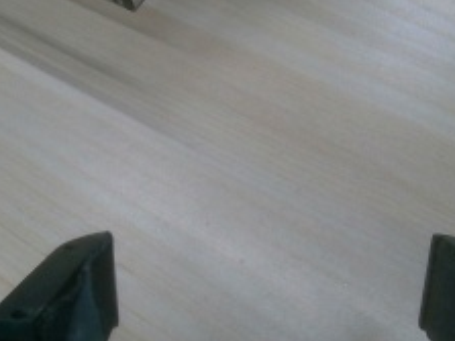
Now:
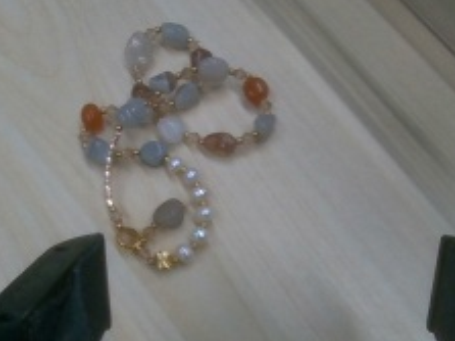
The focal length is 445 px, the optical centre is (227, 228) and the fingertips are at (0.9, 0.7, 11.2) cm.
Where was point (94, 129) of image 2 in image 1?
out of view
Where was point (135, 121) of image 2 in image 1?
out of view
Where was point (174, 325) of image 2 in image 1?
out of view
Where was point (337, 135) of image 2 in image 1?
[39, 96]
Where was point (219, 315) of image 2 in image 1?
out of view
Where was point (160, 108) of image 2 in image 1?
out of view
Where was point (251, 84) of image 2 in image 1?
out of view
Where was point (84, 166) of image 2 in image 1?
out of view
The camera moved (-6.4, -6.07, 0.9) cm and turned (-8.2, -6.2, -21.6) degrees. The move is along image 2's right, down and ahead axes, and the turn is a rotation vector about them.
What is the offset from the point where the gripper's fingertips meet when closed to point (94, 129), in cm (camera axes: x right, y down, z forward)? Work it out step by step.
Same point in image 1: out of view, so can't triangulate
Depth by eye ≈ 15.2 cm
Right of the camera = (x - centre x) * depth / focal length = (94 - 227) * 15.2 / 445 = -4.5 cm
Down from the camera = (y - centre y) * depth / focal length = (129 - 228) * 15.2 / 445 = -3.4 cm
Offset = (right, down, depth) - fingertips = (-4.5, -3.4, 15.2) - (0.9, 0.7, 11.2) = (-5.4, -4.1, 4.0) cm
Would closing now pinch that exact spot? no
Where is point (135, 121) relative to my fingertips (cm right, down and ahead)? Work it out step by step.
Same point in image 1: out of view, so can't triangulate
Depth by eye ≈ 15.1 cm
Right of the camera = (x - centre x) * depth / focal length = (135 - 227) * 15.1 / 445 = -3.1 cm
Down from the camera = (y - centre y) * depth / focal length = (121 - 228) * 15.1 / 445 = -3.6 cm
Offset = (right, down, depth) - fingertips = (-3.1, -3.6, 15.1) - (0.9, 0.7, 11.2) = (-4.0, -4.3, 3.9) cm
Would closing now pinch that exact spot? no
